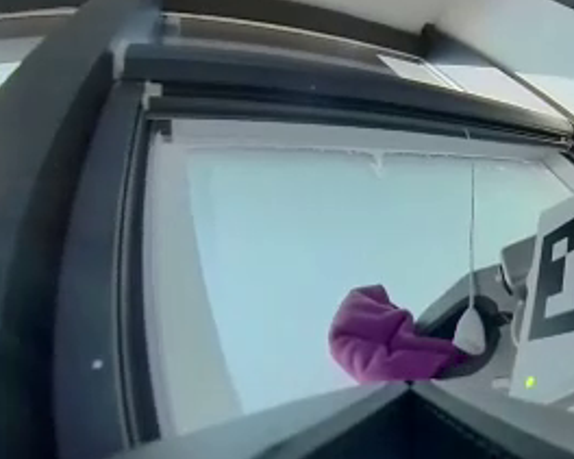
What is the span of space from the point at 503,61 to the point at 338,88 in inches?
29.59

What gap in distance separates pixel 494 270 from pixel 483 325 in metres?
0.035

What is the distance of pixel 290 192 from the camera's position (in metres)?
0.385

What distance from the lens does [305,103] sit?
37.3cm

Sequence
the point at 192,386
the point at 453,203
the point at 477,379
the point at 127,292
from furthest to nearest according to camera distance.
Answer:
the point at 453,203 → the point at 192,386 → the point at 127,292 → the point at 477,379

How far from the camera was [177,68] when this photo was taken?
0.332 meters

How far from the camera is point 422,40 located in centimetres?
106.1

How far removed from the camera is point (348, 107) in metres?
0.389

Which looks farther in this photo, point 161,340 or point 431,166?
point 431,166

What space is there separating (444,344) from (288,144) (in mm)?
334

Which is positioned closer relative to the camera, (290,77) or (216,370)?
(216,370)

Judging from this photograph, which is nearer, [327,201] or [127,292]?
[127,292]

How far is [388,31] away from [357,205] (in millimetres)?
979

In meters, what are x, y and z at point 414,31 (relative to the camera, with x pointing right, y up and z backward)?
(0.428, 0.756, -1.051)

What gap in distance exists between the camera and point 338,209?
0.376m

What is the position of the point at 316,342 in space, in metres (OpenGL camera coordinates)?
(0.020, -0.091, -0.260)

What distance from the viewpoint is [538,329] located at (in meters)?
0.091

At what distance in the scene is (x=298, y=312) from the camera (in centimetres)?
27.8

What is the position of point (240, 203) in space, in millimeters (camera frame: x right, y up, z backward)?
(-49, 27, -359)

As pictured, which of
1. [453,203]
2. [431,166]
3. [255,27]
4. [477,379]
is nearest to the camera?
[477,379]

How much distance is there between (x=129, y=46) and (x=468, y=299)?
1.266 ft

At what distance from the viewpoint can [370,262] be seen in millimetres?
327

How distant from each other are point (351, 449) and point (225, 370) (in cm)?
17.6
